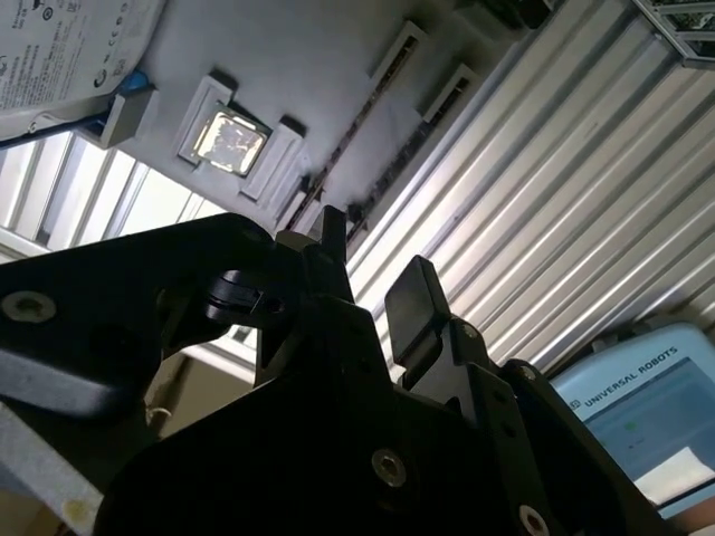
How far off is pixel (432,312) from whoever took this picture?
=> Approximately 12.4 centimetres.
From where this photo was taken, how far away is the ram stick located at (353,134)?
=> That's 27.2 centimetres.
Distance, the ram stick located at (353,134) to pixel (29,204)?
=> approx 22.9 centimetres
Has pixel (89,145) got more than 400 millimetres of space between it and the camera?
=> no
